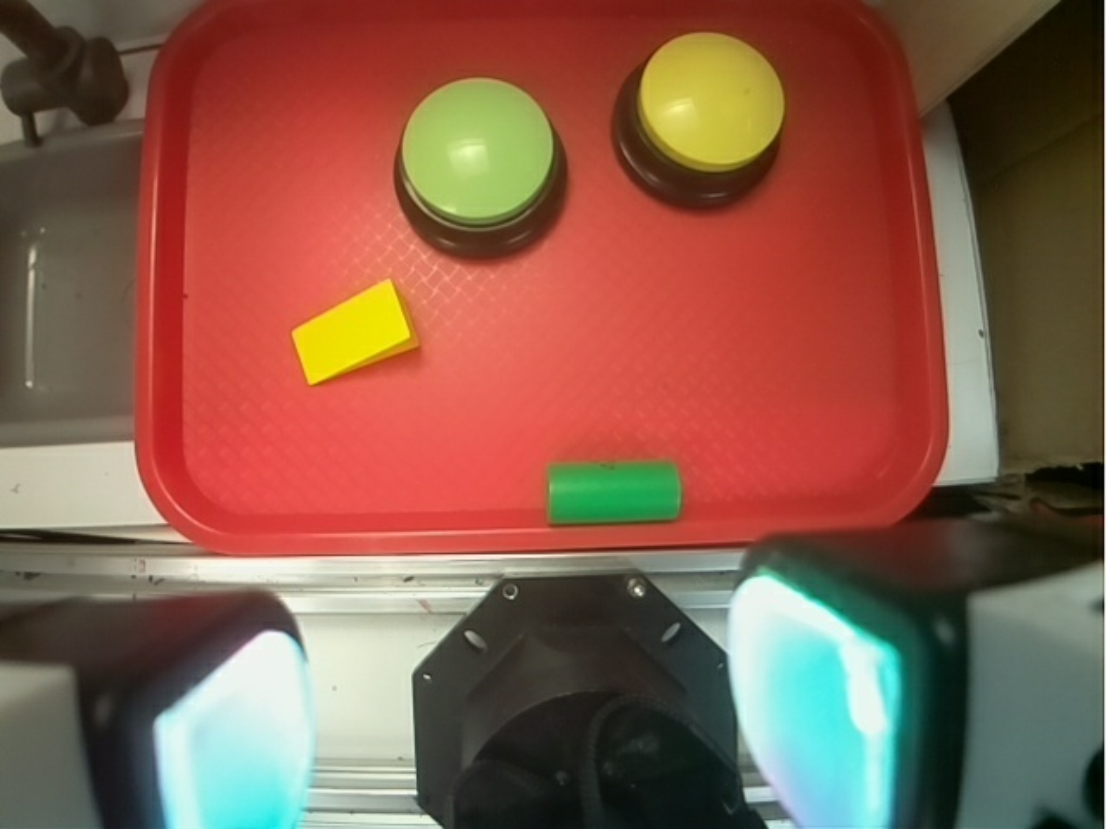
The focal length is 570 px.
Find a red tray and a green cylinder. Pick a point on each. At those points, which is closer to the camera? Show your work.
Red tray: pixel (780, 361), depth ~ 29.6 cm
Green cylinder: pixel (614, 491), depth ~ 26.7 cm
Comparison: 26.7 < 29.6
Closer to the camera: green cylinder
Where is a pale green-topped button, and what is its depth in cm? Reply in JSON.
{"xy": [481, 163], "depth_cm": 25.8}
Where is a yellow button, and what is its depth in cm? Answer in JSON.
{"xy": [704, 109], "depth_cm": 26.0}
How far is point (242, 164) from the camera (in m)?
0.298
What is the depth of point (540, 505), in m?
0.290
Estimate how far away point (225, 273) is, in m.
0.294
